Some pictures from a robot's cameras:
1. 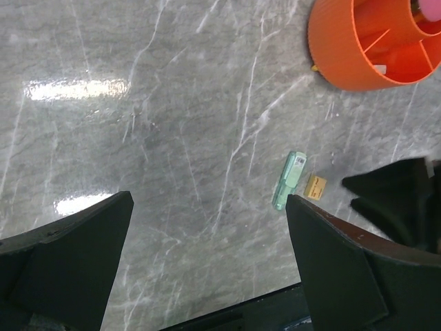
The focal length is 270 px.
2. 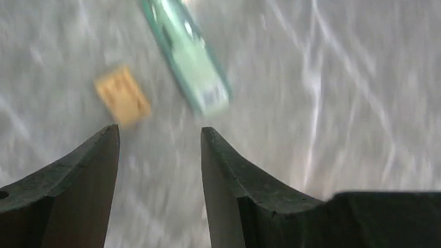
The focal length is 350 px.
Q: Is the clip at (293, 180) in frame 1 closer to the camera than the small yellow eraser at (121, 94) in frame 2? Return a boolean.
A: false
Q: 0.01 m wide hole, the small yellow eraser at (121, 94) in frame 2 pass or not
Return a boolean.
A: false
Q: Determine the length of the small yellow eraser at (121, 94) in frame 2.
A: approximately 0.034 m
